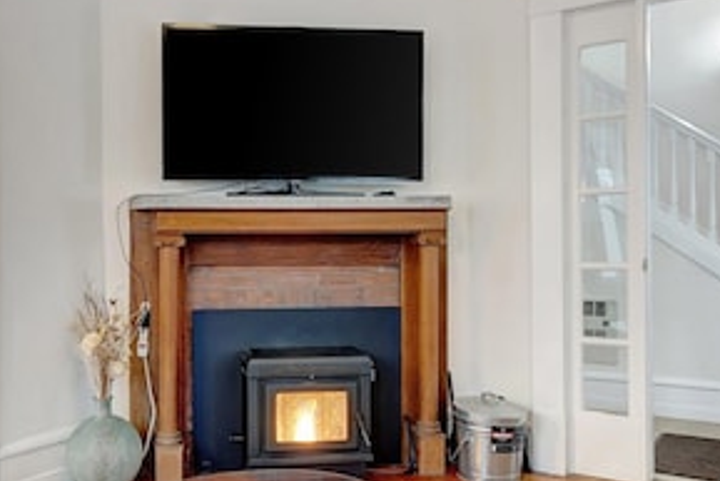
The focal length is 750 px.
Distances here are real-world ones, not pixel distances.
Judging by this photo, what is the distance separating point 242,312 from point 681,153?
314cm

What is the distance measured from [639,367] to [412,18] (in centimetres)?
188

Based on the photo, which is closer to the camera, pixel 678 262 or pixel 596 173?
pixel 596 173

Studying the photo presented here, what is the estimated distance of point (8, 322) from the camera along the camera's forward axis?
9.47 feet

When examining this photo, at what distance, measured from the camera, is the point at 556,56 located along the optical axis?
3.55 metres

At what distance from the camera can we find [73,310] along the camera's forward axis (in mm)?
3151

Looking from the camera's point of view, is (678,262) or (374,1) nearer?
(374,1)

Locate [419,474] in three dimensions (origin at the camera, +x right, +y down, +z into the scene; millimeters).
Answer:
(252, 1053, 3435)

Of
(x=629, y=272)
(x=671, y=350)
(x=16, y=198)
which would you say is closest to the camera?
(x=16, y=198)

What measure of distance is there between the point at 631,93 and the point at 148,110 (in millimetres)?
2127

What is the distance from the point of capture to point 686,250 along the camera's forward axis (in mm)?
4856

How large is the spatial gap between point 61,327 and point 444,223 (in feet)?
5.74

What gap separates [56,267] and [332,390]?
1318 millimetres

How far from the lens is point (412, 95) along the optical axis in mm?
3521

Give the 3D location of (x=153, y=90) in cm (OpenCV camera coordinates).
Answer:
(-95, -68, 338)

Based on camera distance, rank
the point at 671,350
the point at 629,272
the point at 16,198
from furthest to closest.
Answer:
the point at 671,350
the point at 629,272
the point at 16,198

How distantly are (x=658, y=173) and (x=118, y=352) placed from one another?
3637 millimetres

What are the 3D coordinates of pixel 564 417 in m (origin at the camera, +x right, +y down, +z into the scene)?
(0.90, 0.80, 3.55)

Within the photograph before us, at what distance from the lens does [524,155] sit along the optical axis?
11.9ft

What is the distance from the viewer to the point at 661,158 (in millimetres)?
5150

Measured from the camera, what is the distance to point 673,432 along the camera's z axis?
14.4ft

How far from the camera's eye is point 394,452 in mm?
3556

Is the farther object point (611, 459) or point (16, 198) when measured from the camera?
point (611, 459)
